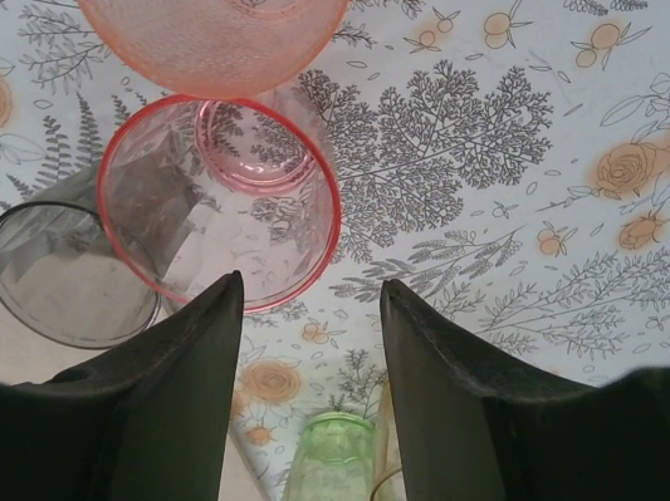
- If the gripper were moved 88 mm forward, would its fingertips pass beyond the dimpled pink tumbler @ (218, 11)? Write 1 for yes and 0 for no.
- 0
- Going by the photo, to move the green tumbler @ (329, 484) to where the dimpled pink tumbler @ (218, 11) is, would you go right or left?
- left
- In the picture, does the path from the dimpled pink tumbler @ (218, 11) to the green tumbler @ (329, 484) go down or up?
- down
